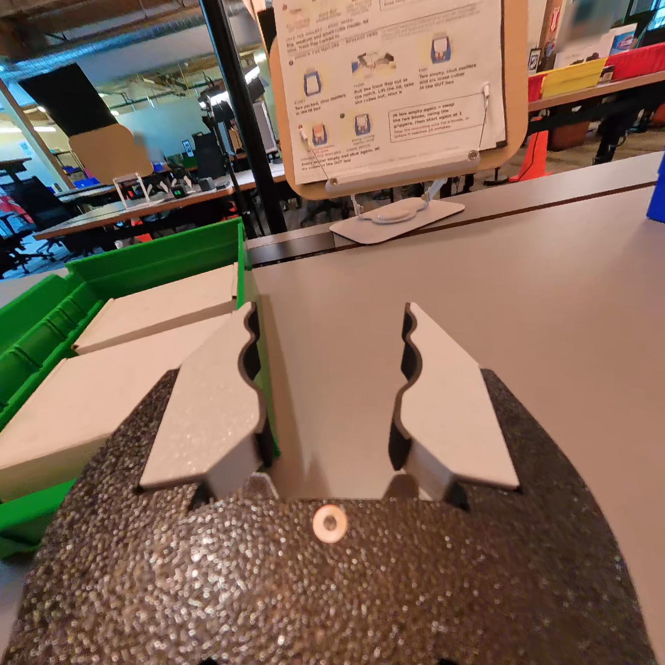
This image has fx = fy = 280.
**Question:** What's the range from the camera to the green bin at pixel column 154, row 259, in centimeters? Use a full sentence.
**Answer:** Relative to the camera, the green bin at pixel column 154, row 259 sits at a depth of 35.1 centimeters.

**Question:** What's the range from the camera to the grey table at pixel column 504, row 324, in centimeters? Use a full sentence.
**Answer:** Relative to the camera, the grey table at pixel column 504, row 324 sits at a depth of 25.6 centimeters.

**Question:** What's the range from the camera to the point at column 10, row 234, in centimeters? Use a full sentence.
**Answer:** Relative to the camera, the point at column 10, row 234 sits at a depth of 383.8 centimeters.

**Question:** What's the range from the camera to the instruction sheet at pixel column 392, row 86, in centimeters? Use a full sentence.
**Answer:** Relative to the camera, the instruction sheet at pixel column 392, row 86 sits at a depth of 38.4 centimeters.

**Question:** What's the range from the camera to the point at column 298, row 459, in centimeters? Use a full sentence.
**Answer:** Relative to the camera, the point at column 298, row 459 sits at a depth of 19.0 centimeters.

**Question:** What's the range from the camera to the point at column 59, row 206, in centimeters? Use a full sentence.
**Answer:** Relative to the camera, the point at column 59, row 206 sits at a depth of 334.2 centimeters.

